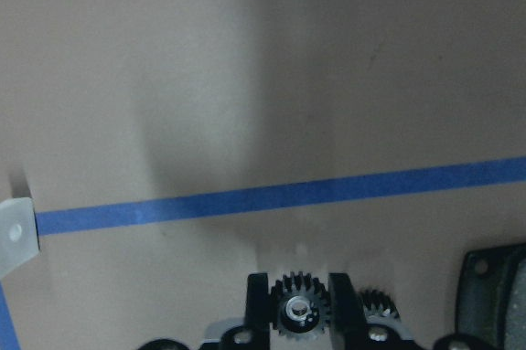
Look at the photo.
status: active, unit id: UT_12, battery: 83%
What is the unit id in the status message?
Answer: UT_12
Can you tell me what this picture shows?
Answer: A gripper holds a small dark gear above a plain surface marked with blue strips, with another toothed part beside it and a few other items at the edges.
Current distance from fingertips to the gear located at (299, 312)?
Answer: It's 1.2 cm.
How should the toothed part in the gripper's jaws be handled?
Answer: Grip gently, avoiding damage to the teeth.
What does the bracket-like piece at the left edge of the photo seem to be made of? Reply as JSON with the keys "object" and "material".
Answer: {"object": "bracket-like piece", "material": "metal"}
